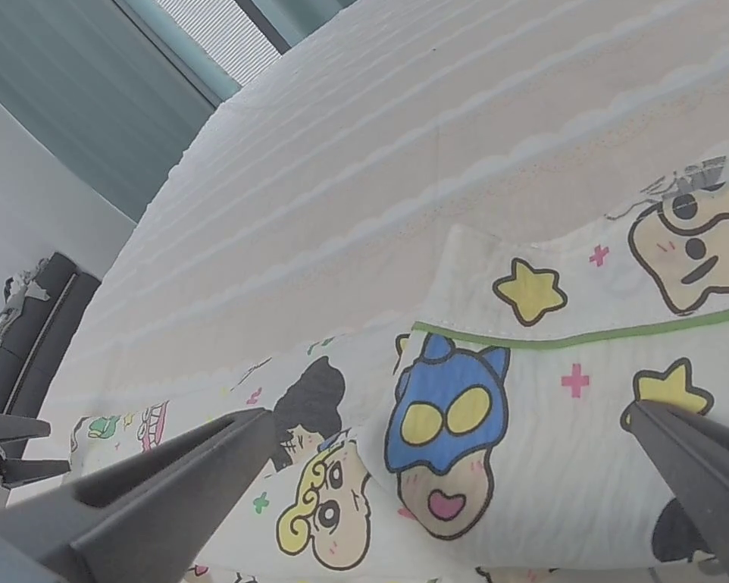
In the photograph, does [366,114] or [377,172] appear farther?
[366,114]

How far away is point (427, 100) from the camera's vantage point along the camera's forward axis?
287 mm

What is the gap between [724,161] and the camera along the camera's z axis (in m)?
0.082

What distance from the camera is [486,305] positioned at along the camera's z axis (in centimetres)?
11.9

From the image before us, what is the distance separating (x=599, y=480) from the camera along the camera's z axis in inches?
3.13

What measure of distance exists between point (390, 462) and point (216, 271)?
310 mm

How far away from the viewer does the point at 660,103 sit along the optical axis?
0.135 m

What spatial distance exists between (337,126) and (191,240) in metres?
0.256

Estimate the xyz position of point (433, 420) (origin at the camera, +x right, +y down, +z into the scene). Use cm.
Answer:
(1.9, 3.8, 11.3)

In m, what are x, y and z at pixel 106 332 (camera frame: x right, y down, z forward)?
(-0.396, 0.074, 0.570)

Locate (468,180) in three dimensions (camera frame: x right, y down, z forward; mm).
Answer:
(56, -59, 200)

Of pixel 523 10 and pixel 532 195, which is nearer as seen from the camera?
pixel 532 195

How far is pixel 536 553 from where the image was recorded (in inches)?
3.28

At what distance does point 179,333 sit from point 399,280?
0.255 metres

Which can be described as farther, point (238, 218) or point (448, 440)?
point (238, 218)

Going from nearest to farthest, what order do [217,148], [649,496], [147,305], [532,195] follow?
[649,496]
[532,195]
[147,305]
[217,148]

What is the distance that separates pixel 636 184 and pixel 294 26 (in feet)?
5.229

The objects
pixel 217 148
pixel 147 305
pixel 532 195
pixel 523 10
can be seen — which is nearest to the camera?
pixel 532 195

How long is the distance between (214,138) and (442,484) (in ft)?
3.256

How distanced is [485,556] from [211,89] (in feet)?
6.112

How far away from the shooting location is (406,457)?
11.4cm

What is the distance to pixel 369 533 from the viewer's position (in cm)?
11.4

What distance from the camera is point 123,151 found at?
1965 millimetres
